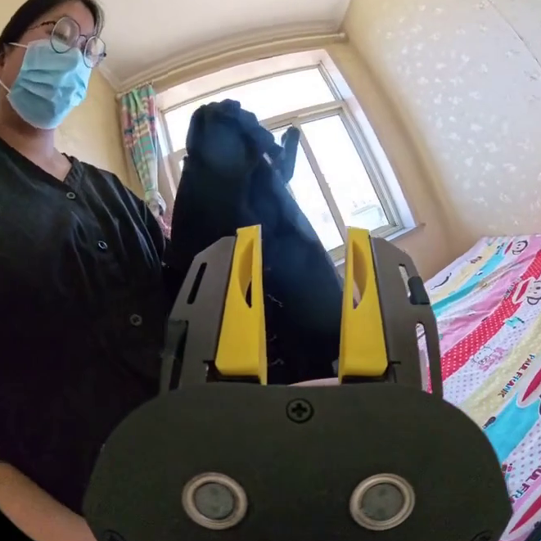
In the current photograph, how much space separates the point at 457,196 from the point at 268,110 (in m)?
1.892

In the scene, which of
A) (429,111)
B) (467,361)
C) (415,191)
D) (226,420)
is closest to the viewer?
(226,420)

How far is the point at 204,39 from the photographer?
1381mm

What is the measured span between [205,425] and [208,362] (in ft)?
0.073

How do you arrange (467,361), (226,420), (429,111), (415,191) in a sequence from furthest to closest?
(415,191) → (429,111) → (467,361) → (226,420)

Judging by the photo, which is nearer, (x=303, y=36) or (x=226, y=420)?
(x=226, y=420)

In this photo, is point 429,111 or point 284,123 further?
point 284,123

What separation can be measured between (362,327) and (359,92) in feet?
7.818

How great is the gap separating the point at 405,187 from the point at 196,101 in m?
2.193

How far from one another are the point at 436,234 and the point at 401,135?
974mm

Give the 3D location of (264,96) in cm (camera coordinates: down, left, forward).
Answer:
(-171.1, 10.2, 185.0)

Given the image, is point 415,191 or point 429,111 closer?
point 429,111

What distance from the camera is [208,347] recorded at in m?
0.072

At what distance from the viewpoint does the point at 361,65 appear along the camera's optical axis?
61.04 inches

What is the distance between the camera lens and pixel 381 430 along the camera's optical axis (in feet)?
0.141

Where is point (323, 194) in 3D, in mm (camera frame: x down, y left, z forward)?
(-678, -474, 1931)

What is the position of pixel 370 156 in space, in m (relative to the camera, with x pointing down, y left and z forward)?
(-1.060, -0.938, 1.840)

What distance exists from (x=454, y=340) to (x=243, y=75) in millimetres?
2632

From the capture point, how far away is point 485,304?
716mm

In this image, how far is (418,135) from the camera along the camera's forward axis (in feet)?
4.726

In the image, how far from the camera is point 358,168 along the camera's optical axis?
1932 mm

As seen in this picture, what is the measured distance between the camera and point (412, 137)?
5.012 feet

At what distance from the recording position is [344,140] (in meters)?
1.905
